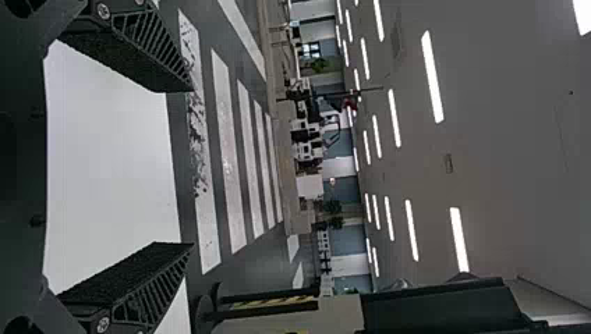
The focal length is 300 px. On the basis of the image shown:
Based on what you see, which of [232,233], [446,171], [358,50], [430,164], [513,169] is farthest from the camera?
[358,50]

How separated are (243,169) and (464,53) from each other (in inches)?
114.48

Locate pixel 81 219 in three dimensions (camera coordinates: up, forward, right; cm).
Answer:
(-7.3, 41.0, -29.9)

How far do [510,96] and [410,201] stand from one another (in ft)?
12.66

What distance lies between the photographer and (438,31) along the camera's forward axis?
381.2 centimetres

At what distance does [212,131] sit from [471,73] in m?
2.74

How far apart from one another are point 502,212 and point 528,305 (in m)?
0.95

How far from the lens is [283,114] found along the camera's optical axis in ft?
22.72

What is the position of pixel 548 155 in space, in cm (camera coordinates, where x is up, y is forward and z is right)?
(7.8, 220.3, 182.2)

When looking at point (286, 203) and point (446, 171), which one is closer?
point (446, 171)

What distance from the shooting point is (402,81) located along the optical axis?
5.71 metres

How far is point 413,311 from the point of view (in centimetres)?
146.8

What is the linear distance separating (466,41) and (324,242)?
1282.7 centimetres

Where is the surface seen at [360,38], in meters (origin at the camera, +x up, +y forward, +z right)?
(3.975, 9.391, 1.867)

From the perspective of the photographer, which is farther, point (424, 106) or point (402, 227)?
point (402, 227)

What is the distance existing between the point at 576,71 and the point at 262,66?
552.9 cm

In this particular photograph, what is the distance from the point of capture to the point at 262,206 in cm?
477.3

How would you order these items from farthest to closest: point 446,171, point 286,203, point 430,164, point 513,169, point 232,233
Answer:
point 286,203 → point 430,164 → point 446,171 → point 232,233 → point 513,169

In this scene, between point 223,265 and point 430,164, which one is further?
point 430,164

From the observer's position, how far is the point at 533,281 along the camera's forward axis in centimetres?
254.7

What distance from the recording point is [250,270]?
3.66 meters

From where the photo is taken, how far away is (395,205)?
756.1 cm

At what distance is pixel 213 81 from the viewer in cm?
326.6
